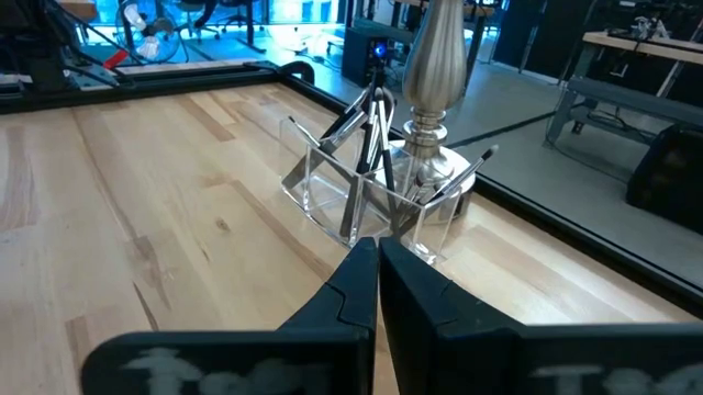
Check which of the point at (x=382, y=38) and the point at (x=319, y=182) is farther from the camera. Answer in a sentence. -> I'd go with the point at (x=382, y=38).
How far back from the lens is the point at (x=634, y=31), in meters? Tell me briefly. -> Somewhere near 2.30 m.
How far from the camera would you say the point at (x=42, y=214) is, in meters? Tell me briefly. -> Roughly 0.32 m from the viewpoint.
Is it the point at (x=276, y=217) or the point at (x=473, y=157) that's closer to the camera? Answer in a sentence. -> That would be the point at (x=276, y=217).
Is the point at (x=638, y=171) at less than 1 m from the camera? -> nope
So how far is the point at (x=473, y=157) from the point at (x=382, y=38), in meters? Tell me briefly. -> Estimated: 1.62 m.
